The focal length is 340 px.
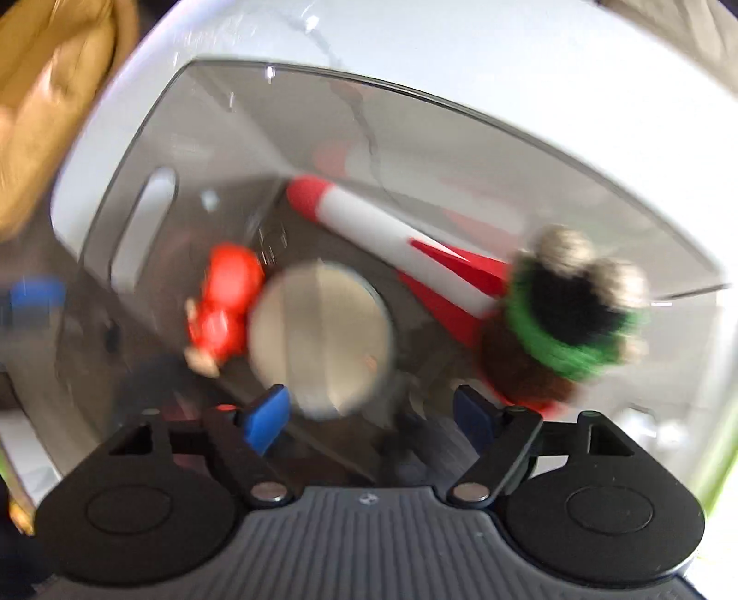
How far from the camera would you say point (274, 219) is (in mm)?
310

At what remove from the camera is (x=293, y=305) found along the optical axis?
25.3 centimetres

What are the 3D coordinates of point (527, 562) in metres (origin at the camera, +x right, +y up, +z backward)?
(0.025, -0.040, -0.039)

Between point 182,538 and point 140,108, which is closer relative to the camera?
point 182,538

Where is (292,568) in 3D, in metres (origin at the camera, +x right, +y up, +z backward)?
(-0.012, -0.039, -0.040)

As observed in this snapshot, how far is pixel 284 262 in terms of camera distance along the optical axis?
0.307 metres

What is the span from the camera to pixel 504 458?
0.219 feet

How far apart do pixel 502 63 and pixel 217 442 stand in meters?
0.404

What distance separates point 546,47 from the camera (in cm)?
26.8

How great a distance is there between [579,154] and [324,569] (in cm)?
35.7

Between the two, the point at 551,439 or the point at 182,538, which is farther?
the point at 551,439

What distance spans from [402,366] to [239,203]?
221 mm

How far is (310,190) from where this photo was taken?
278 millimetres

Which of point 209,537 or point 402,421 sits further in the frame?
point 402,421

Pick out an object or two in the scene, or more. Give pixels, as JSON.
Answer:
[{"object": "round disc", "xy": [323, 342]}, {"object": "rocket", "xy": [392, 240]}, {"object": "knitted toy", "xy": [572, 319]}, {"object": "clear box", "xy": [415, 106]}]

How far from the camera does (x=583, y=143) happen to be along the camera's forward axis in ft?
0.851

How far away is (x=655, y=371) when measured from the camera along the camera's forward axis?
9.25 inches

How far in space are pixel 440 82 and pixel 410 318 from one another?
24.3 cm
